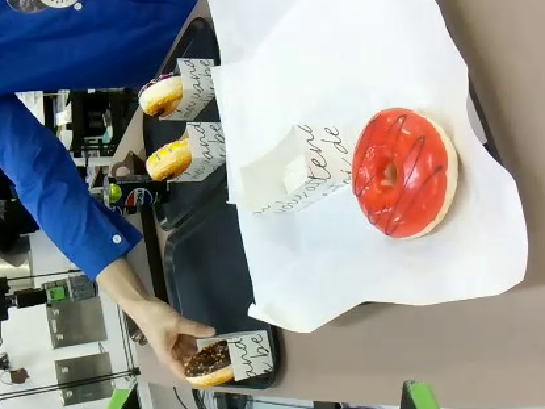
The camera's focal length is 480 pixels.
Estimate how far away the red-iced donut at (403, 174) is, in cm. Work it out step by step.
Real size ≈ 9.2 cm
Opposite edges: (405, 109), (405, 238)
Apparent size = 238 - 109 = 129 px
Distance = focal length · real size / apparent size = 480 · 9.2 / 129 = 34.2 cm
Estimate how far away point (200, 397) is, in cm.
112.0
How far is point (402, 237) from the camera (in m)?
0.335
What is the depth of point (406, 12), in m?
0.322
